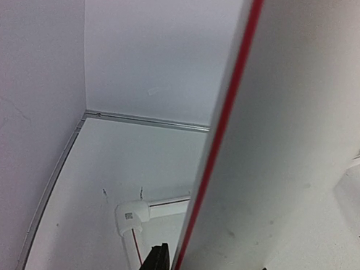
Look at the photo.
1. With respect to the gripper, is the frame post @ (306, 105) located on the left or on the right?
That's right.
